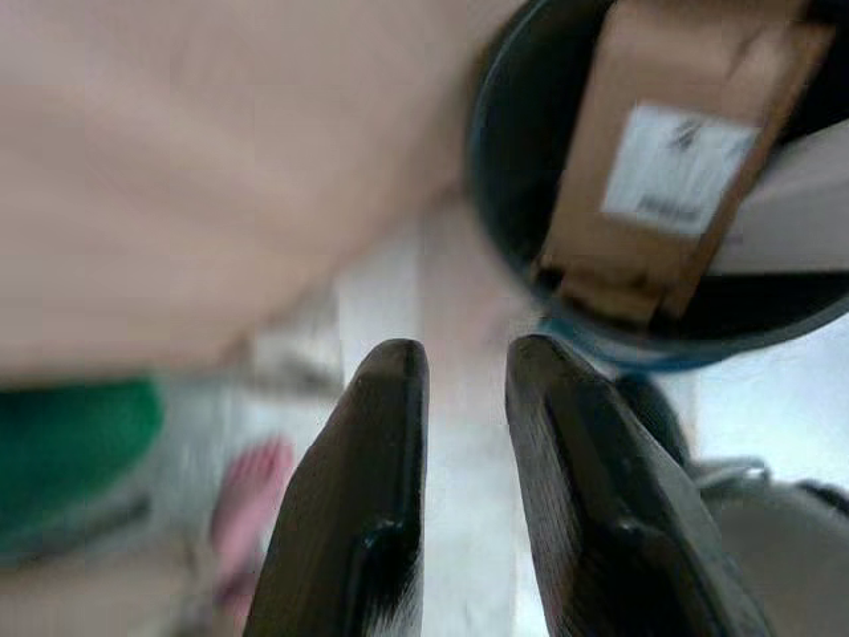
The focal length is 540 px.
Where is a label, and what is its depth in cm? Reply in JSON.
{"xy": [679, 158], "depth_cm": 39.3}
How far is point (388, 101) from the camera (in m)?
0.385
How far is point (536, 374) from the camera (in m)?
0.079
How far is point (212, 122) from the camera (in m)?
0.301
